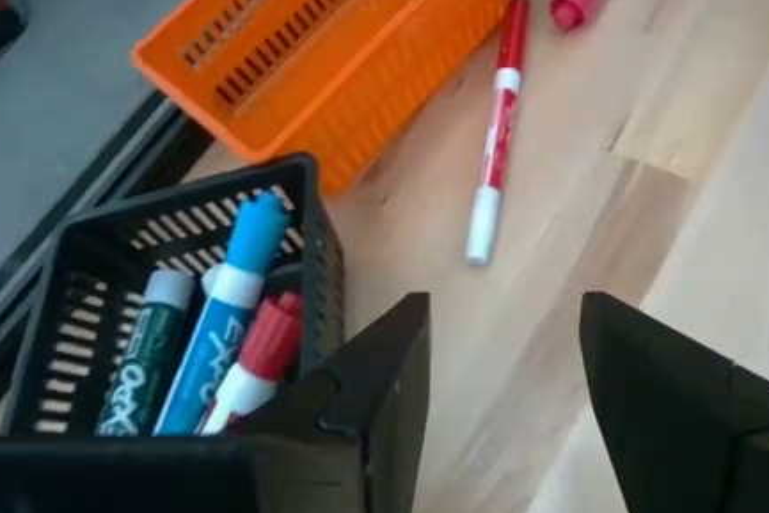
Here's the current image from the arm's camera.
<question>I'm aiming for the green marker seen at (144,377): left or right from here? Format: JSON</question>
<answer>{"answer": "left"}</answer>
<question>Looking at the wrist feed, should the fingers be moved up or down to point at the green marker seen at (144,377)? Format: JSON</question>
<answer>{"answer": "down"}</answer>
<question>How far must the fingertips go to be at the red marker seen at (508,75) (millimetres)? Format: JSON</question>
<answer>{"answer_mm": 163}</answer>
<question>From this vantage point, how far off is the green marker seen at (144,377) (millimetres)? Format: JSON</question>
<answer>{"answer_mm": 213}</answer>
